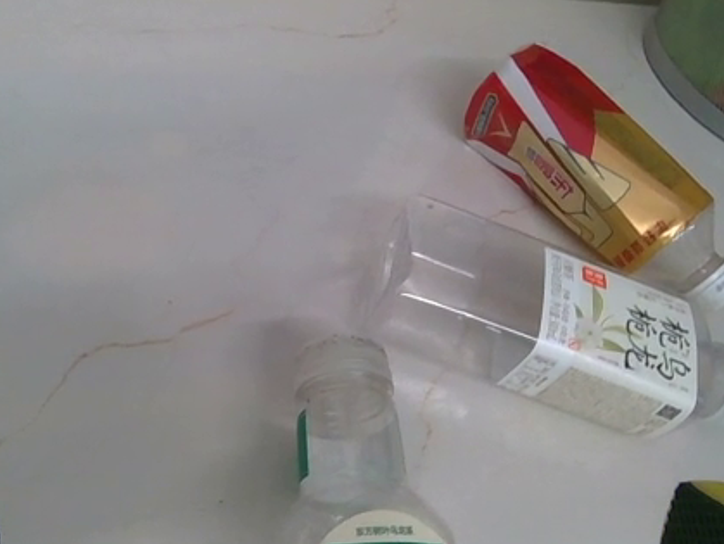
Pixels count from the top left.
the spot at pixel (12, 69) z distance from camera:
362mm
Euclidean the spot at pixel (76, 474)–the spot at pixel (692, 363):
274mm
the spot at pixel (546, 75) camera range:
395mm
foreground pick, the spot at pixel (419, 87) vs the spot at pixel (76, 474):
the spot at pixel (76, 474)
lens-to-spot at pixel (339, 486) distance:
240mm
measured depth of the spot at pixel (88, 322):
293mm
